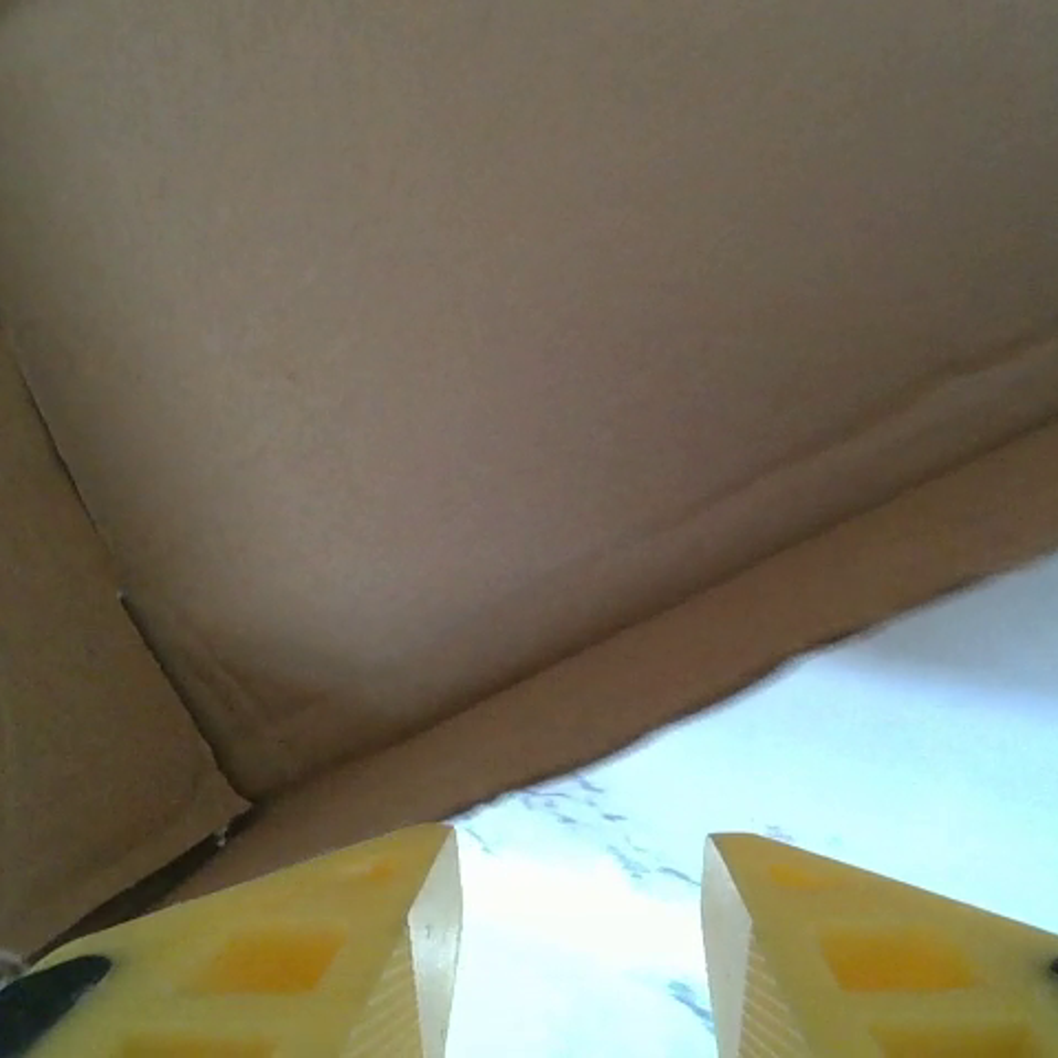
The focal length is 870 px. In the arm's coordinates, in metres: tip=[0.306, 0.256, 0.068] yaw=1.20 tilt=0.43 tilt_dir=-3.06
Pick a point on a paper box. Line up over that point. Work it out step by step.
Paper box: pixel (600, 333)
Spot straight below the gripper: (648, 734)
Gap right in the image ≈ -0.008 m
Gap up in the image ≈ 0.068 m
Image right, in the arm's axes = (cos(yaw), sin(yaw)) = (cos(1.20), sin(1.20)) = (0.362, 0.932)
Image up, in the arm's axes = (-sin(yaw), cos(yaw)) = (-0.932, 0.362)
Move = gap right * image right + gap up * image up = -0.008 * (0.362, 0.932) + 0.068 * (-0.932, 0.362) = (-0.066, 0.017) m
Target = tip + move = (0.306, 0.256) + (-0.066, 0.017) = (0.240, 0.273) m
Length of the move = sqrt((-0.066)^2 + 0.017^2) = 0.068 m
Lined up already (within 0.02 m)? 0.068 >= 0.02, so no
